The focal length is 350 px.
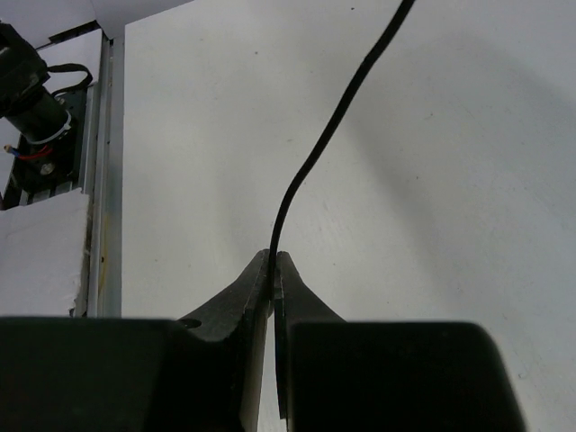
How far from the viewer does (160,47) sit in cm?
58.7

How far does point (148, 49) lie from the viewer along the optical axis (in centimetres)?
59.4

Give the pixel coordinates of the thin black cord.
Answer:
(332,126)

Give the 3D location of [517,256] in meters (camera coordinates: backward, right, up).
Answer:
(-0.276, 0.181, -0.028)

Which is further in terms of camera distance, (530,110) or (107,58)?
(107,58)

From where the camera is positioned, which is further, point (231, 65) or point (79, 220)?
point (231, 65)

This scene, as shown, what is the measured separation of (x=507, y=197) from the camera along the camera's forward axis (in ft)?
1.004

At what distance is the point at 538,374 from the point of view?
230 millimetres

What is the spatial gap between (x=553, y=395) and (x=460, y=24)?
1.445ft

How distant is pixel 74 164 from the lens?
0.450 meters

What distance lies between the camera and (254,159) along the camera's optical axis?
394 mm

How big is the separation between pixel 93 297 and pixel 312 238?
0.219 metres

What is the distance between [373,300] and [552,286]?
0.131 m

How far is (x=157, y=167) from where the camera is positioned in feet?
1.378

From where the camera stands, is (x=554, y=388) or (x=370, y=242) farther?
(x=370, y=242)

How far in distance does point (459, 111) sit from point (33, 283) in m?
0.480

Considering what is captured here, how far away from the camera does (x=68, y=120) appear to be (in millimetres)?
479

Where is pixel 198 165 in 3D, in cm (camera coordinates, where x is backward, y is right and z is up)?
(-40.8, -10.4, 6.5)
